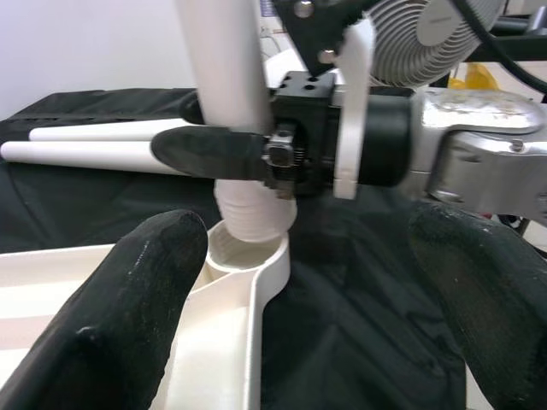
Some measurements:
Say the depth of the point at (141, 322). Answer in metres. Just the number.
0.06

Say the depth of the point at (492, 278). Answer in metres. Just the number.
0.07

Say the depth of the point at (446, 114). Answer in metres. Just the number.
0.17

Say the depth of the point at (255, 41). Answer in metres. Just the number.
0.17

